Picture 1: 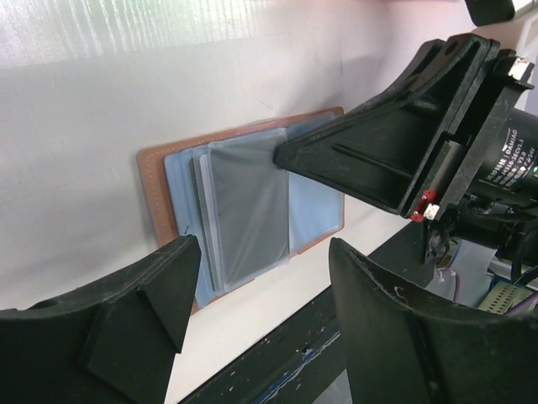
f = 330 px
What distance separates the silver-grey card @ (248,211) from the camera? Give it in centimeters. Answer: About 20.8 centimeters.
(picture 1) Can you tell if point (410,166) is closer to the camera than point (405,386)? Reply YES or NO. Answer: NO.
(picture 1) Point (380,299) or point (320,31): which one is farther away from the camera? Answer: Point (320,31).
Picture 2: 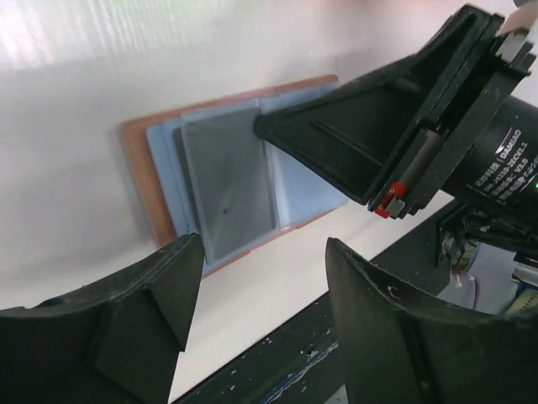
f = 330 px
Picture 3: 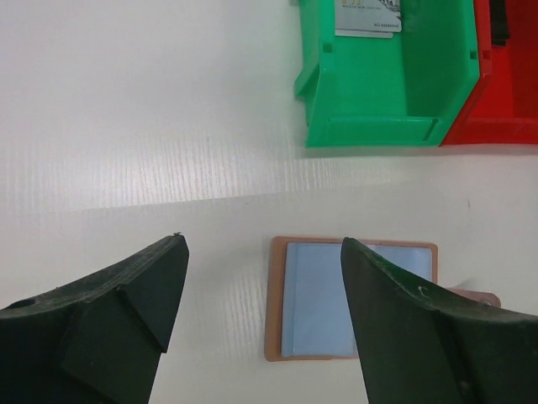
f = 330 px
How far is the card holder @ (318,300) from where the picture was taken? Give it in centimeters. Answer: About 28.2 centimeters.
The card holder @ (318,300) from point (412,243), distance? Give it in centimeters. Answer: About 10.4 centimeters.
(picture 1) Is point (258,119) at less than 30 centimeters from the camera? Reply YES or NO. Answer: YES.
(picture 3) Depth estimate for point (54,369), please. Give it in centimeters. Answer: About 6.6 centimeters.
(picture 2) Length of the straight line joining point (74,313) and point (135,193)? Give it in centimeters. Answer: About 12.4 centimeters.
